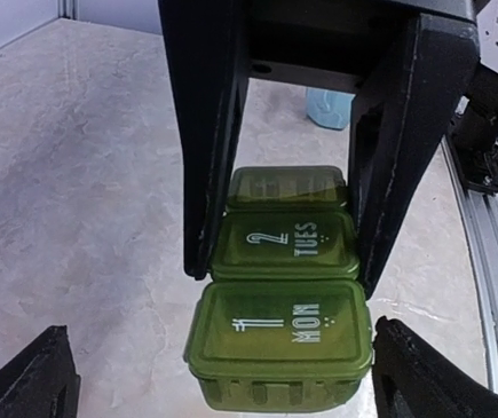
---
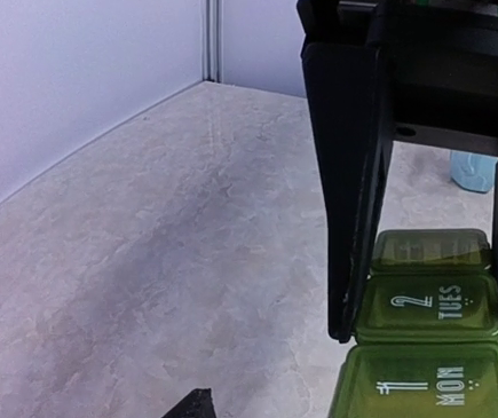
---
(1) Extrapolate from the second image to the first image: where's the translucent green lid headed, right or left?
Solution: left
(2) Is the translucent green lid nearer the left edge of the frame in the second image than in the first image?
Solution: no
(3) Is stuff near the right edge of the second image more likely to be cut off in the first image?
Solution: no
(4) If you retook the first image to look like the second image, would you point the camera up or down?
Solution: up
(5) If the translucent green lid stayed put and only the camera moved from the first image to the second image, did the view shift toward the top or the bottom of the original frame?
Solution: the top
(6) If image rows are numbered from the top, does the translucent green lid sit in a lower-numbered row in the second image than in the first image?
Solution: no
